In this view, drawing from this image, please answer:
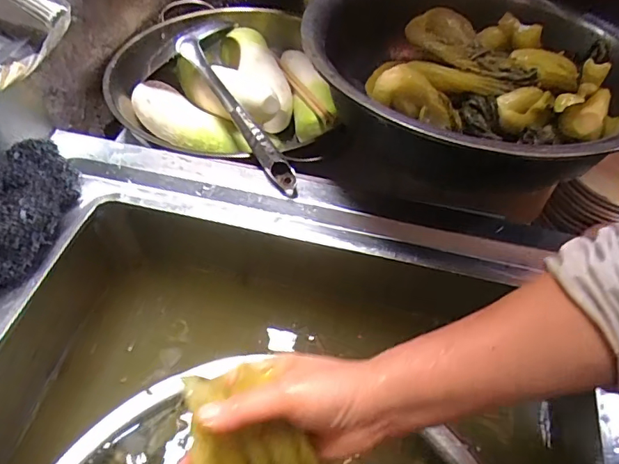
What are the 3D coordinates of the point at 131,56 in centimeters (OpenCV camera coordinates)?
(-26.4, -26.3, 74.5)

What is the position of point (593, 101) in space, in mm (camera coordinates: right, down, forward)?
(280, -128, 466)

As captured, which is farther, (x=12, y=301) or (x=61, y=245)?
(x=61, y=245)

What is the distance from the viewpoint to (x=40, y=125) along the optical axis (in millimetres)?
557

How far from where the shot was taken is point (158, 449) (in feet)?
1.622

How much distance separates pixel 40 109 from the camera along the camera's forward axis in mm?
555

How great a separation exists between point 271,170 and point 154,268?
19.4 cm

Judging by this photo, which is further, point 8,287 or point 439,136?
point 8,287

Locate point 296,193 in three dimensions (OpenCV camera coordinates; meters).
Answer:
(-0.014, -0.041, 0.527)

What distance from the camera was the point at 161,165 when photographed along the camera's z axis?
554mm

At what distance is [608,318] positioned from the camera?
11.96 inches

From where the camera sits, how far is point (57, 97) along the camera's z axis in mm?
642

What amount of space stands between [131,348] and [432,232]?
0.345 meters

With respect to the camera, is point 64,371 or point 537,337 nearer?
point 537,337

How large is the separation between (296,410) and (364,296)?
31.2 cm

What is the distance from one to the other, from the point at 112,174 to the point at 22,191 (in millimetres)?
108

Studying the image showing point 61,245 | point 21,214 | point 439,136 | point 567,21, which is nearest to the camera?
point 439,136

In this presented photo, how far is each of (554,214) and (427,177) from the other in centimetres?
35.4

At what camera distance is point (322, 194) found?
1.741 ft

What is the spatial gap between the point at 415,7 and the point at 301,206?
34.7 centimetres

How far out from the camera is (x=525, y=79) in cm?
49.4

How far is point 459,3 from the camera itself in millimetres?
667

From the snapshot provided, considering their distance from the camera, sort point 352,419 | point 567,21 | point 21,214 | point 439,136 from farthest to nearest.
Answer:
point 567,21
point 21,214
point 439,136
point 352,419
